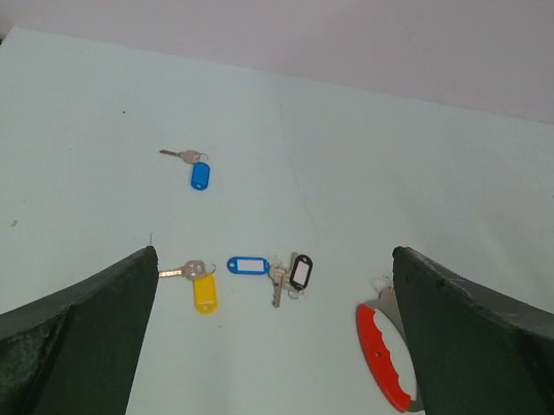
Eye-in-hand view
With the surface at (29,151) as zero, what's the depth of the surface at (394,152)?
About 193 millimetres

Of the surface at (531,119) and the surface at (157,70), which one is farther from the camera?
The surface at (531,119)

The surface at (482,387) is how far from the camera?
About 85 millimetres

Calculate the distance from the surface at (40,154) to the surface at (394,152).
About 517 millimetres

Is the surface at (229,189) out past 1000 millimetres from the camera? (Y/N)
N

Can you measure the surface at (482,387) to the surface at (531,119)?
About 972 millimetres

How far off is the surface at (40,154) from whoever took this picture?
About 481 millimetres

